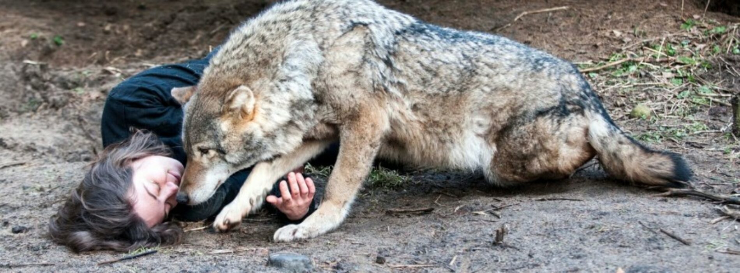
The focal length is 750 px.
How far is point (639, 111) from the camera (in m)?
6.730
